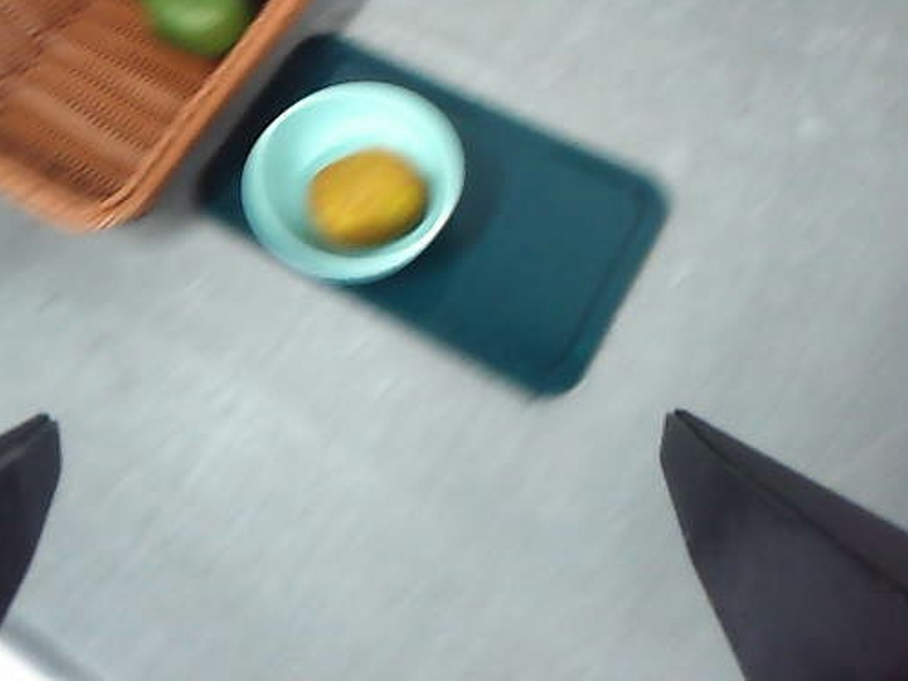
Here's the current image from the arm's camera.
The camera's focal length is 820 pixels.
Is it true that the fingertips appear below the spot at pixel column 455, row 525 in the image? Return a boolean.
false
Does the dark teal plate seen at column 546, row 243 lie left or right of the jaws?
right
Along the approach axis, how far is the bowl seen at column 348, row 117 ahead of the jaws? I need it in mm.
392 millimetres
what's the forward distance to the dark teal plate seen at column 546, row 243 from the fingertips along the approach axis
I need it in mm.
363 millimetres
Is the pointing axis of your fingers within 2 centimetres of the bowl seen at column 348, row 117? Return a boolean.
false
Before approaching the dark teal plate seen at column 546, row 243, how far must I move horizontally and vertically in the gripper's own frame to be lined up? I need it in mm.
right by 114 millimetres; down by 110 millimetres
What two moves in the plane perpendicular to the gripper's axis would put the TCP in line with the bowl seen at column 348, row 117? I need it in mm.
left by 7 millimetres; down by 39 millimetres
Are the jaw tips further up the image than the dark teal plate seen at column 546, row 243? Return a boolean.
false
